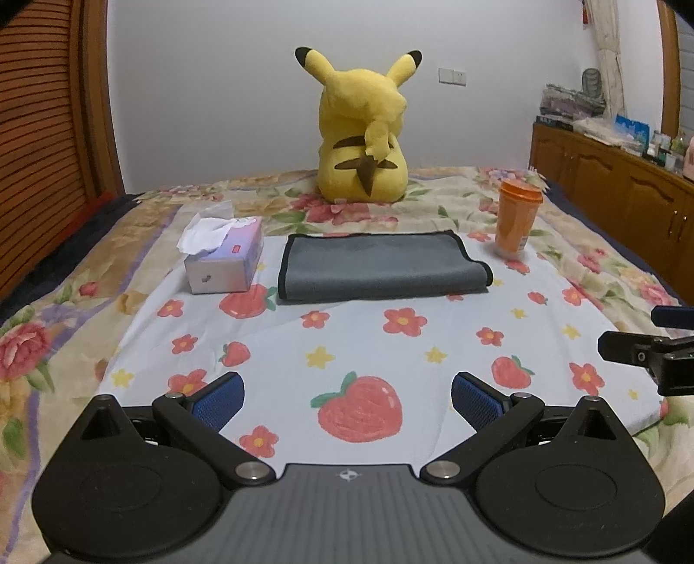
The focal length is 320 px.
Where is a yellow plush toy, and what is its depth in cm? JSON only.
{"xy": [362, 130], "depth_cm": 69.5}
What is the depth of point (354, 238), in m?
0.561
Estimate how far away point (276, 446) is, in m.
0.248
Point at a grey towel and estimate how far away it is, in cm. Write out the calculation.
Position in the image: (382, 266)
Edge pixels: (280, 269), (487, 264)
Size in the image = √((487 - 280)² + (269 - 264)²) = 207 px
Actual size ≈ 30.1 cm
Distance from the camera = focal length · actual size / size in the image = 320 · 30.1 / 207 = 46.5 cm
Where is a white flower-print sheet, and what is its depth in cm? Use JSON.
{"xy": [369, 347], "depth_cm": 35.1}
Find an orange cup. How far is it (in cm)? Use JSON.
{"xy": [516, 221], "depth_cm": 48.6}
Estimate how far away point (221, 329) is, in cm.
37.0
